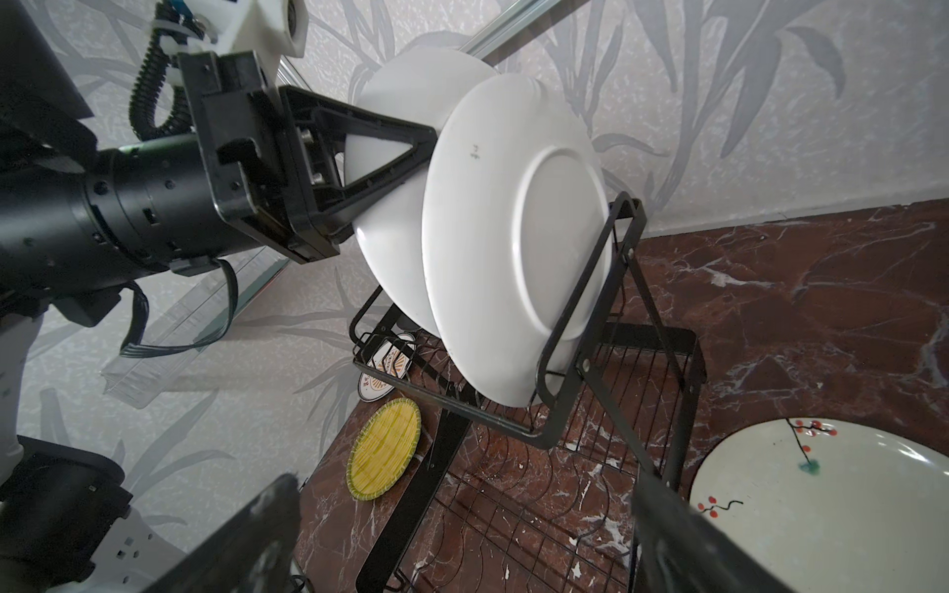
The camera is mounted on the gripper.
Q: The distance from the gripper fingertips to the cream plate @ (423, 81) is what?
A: 20.3 centimeters
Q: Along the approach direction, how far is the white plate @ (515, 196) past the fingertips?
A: 11.9 centimeters
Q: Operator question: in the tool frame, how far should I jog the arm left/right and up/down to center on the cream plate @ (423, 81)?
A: 2.6 centimeters to the left and 10.7 centimeters up
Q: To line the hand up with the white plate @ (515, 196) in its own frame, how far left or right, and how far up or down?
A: 2.6 centimeters to the right and 5.4 centimeters up
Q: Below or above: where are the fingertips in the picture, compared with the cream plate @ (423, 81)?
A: below
